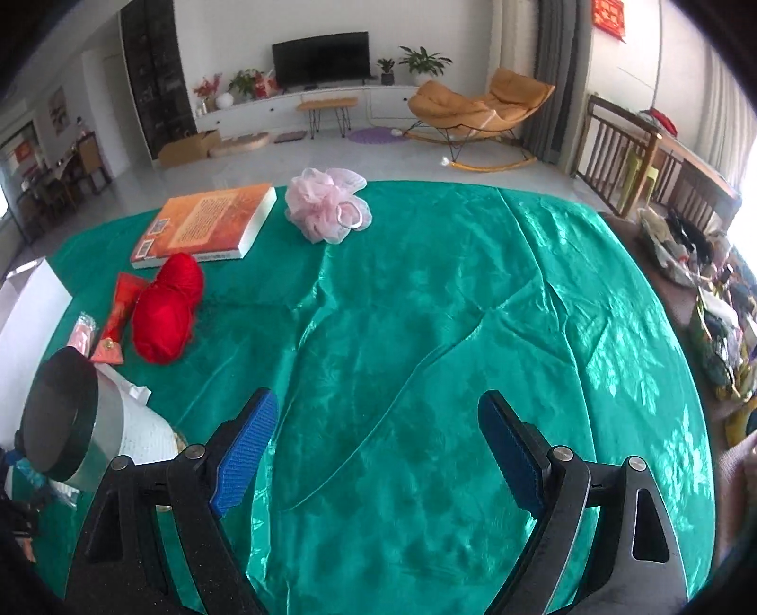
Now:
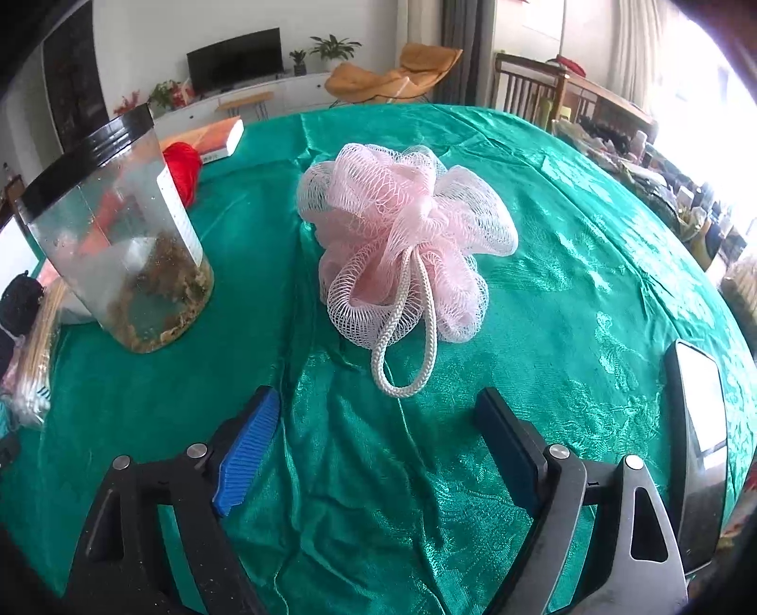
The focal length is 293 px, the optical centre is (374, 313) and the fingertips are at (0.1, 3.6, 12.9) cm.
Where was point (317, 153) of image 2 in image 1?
[321, 300]
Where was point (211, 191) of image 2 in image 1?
[209, 327]
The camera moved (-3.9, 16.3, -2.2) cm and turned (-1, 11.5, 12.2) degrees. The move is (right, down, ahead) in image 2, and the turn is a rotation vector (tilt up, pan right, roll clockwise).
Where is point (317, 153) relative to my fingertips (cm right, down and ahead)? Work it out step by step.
Same point in image 1: (321, 300)
Lens distortion: too large to triangulate
Depth ≈ 26.4 cm
Right of the camera ≈ -5.8 cm
Down from the camera ≈ -16.4 cm
Offset = (right, down, depth) - fingertips = (-5.8, -16.4, 26.4) - (0.1, 3.6, 12.9) = (-5.9, -20.0, 13.5) cm
If I closed now, would that point be between the fingertips? no
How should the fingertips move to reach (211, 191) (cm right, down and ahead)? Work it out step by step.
Same point in image 1: (209, 327)
Lens distortion: too large to triangulate
Depth ≈ 23.0 cm
Right of the camera ≈ -15.5 cm
Down from the camera ≈ -11.6 cm
Offset = (right, down, depth) - fingertips = (-15.5, -11.6, 23.0) - (0.1, 3.6, 12.9) = (-15.6, -15.2, 10.1) cm
If I closed now, would that point be between the fingertips? no
